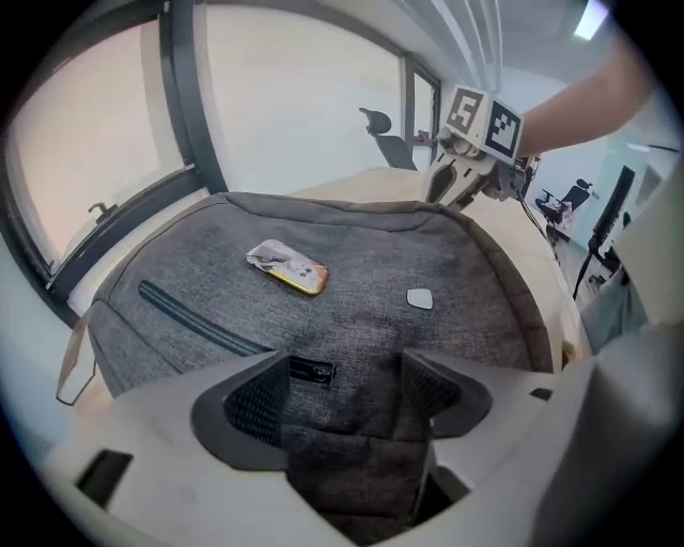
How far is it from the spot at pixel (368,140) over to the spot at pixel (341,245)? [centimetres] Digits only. 119
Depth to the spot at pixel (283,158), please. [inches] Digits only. 26
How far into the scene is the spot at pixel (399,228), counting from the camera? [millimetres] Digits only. 150
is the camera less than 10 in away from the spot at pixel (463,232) Yep
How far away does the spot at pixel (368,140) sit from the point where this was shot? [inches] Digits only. 36
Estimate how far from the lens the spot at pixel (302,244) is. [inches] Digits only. 5
